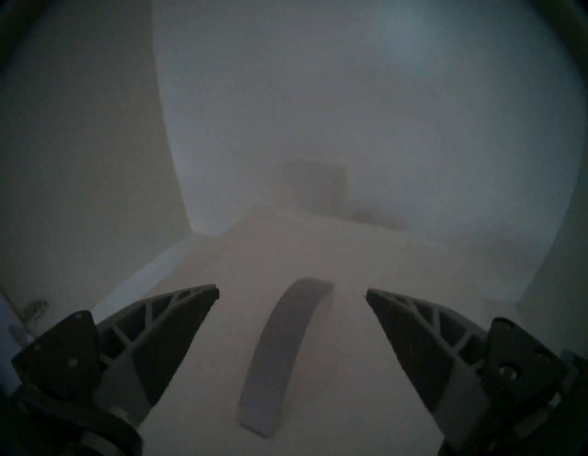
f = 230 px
Prompt: I need the actual distance from point (458, 212) to point (219, 129), not the on-screen one.
Response: approx. 55 cm

Prompt: From the camera, how far is point (192, 171)?
Response: approx. 60 cm

Prompt: For this image, determine the depth of point (101, 84).
Response: approx. 37 cm

Prompt: What's the range from the camera to point (498, 197)?
Response: approx. 36 cm

Prompt: Work out how far point (458, 212) is from the camera's viewpoint.
Response: approx. 41 cm

Prompt: Quick one: point (445, 315) nearer the lens than point (219, 129)?
Response: yes

Prompt: From this vantage point, how far off is point (402, 91)?
Response: approx. 35 cm

